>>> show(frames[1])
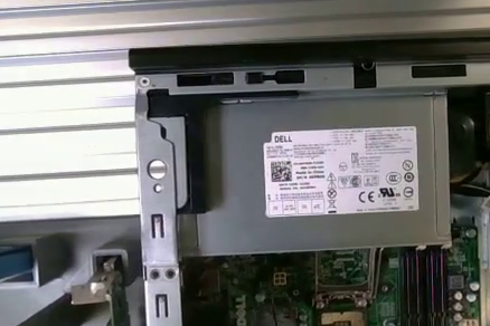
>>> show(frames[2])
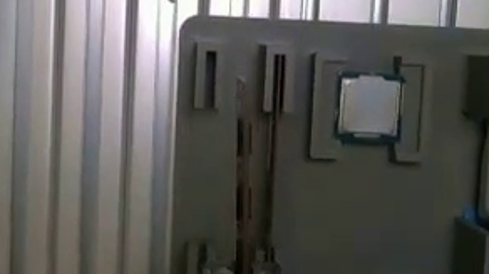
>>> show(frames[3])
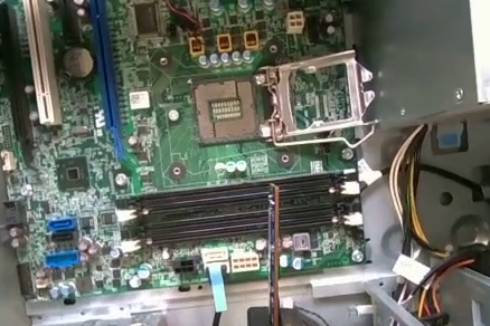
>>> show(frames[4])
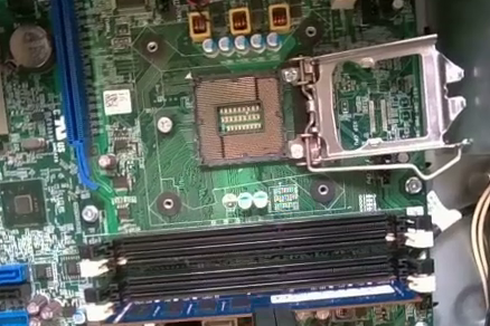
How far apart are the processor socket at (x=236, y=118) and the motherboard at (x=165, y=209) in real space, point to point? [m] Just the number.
0.06
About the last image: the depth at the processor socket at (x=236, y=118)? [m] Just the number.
0.21
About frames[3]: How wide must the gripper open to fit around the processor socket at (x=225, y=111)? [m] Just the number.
0.04
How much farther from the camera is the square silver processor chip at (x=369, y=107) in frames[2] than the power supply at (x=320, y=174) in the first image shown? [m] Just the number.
0.14
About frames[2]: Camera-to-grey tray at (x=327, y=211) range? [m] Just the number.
0.37
